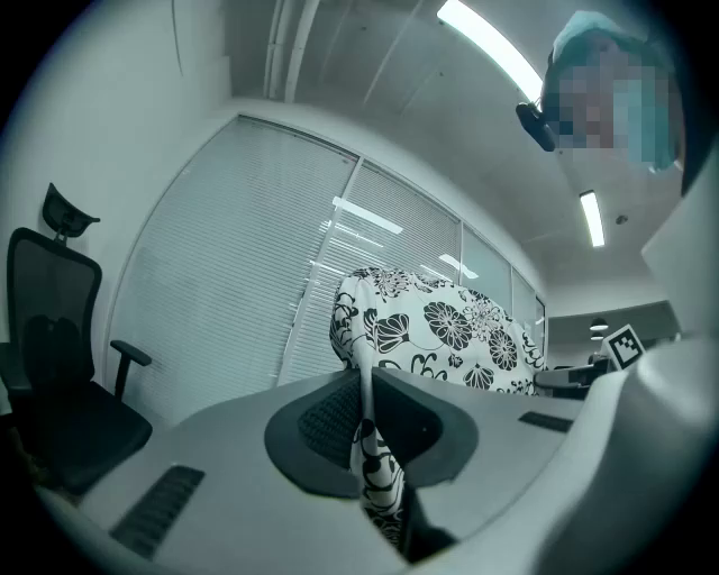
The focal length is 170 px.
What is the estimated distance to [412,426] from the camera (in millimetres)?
60

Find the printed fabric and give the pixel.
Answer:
(376, 461)

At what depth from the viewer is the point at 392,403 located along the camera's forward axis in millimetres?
73
